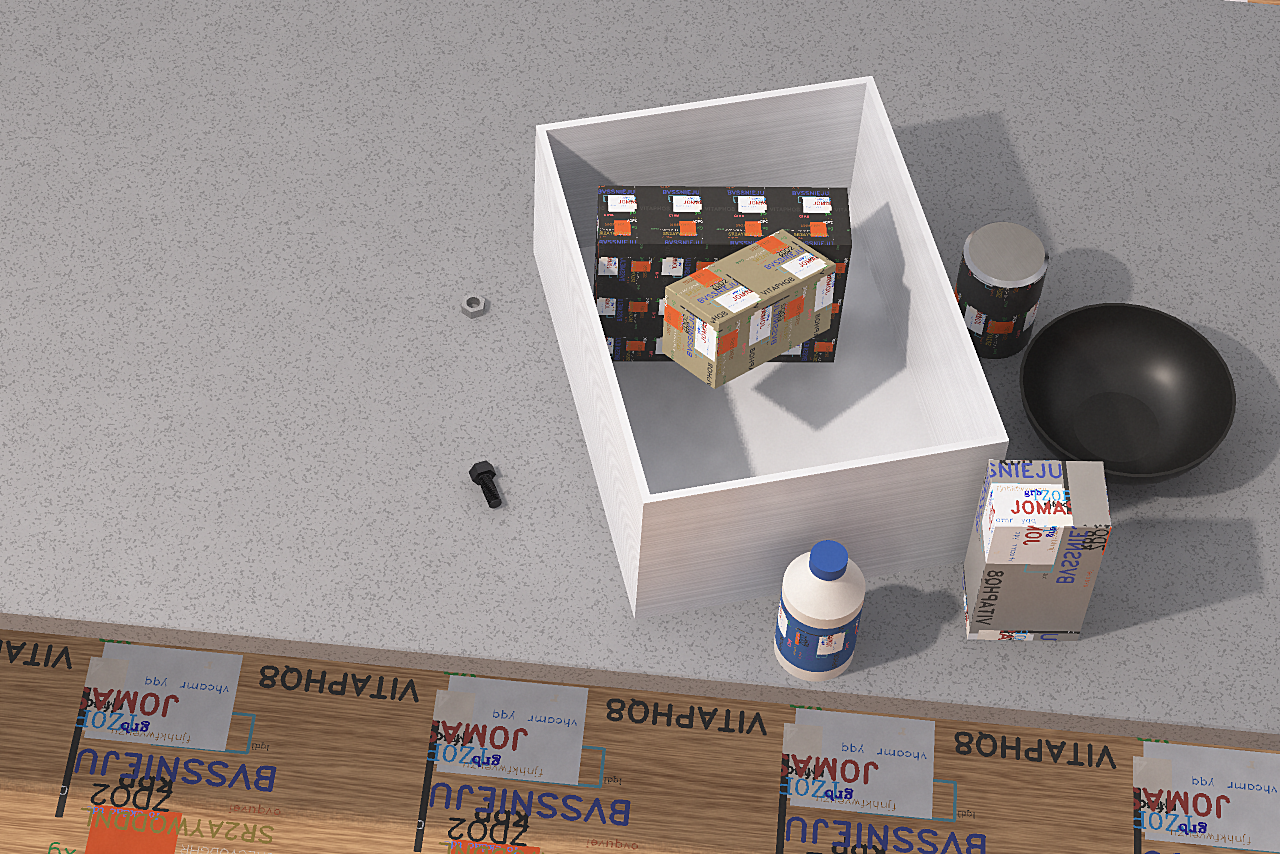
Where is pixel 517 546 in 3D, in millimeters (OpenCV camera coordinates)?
(-103, 100, 2515)

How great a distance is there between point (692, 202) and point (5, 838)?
108.6 centimetres

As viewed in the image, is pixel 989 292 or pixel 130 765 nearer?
pixel 989 292

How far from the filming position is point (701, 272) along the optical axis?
2459 millimetres

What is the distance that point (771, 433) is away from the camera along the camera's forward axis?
259.1cm

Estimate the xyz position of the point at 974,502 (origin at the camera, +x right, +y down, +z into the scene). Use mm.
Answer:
(274, 62, 2454)

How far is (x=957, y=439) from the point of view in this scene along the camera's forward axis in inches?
98.93

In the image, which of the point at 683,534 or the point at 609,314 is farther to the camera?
the point at 609,314

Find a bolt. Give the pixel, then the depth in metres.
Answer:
[486, 482], 2.535 metres

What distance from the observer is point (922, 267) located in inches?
99.69

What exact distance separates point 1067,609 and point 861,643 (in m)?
0.17

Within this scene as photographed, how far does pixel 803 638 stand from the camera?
2402 mm

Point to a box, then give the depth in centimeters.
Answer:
(1035, 549), 237.1 centimeters

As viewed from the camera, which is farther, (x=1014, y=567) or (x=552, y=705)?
(x=552, y=705)

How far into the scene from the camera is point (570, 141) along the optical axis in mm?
2582

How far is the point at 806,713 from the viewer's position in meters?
3.22

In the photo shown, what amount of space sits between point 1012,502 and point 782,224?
32.9cm

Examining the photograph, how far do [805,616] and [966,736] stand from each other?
0.88 metres

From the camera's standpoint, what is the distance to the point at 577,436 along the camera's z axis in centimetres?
258.5
